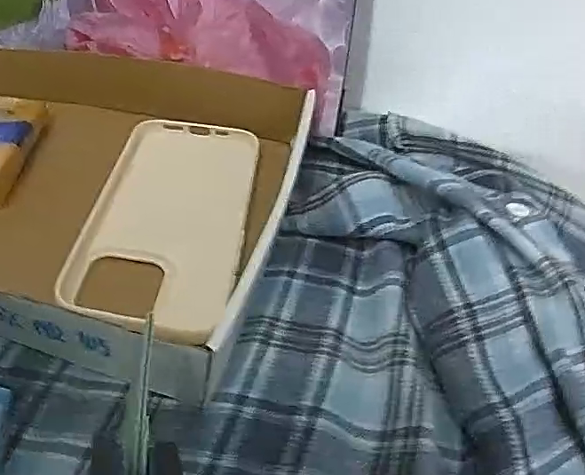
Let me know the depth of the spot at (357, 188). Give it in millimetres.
277 millimetres from the camera.
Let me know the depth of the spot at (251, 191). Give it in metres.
Depth: 0.279 metres.
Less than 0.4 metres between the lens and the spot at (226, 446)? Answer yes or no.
Yes
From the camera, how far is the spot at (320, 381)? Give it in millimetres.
Maybe 211 millimetres.
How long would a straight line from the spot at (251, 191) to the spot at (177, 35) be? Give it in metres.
Somewhere around 0.117 metres.
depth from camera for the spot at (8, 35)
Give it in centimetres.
Roughly 34.2 centimetres.
